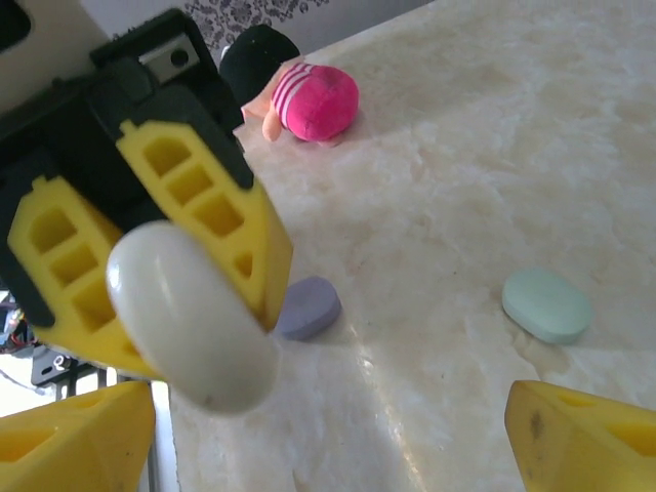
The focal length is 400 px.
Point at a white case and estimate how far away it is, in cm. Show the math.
Location: (190, 313)
Opposite edges: (123, 238), (254, 406)
Size in the image = sqrt((254 - 123)**2 + (406 - 238)**2) = 213 px
Physical size ~ 4.8 cm
Distance = focal length * physical size / size in the image = 400 * 4.8 / 213 = 9.0 cm
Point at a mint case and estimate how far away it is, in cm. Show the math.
Location: (546, 304)
Opposite edges: (527, 331), (564, 279)
Size in the image = sqrt((564 - 527)**2 + (331 - 279)**2) = 64 px
Physical size ~ 4.6 cm
Distance = focal length * physical size / size in the image = 400 * 4.6 / 64 = 28.7 cm
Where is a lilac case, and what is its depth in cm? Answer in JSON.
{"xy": [308, 308], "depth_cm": 32.0}
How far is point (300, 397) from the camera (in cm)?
30.6
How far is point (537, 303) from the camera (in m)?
0.280
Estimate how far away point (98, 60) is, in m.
0.126
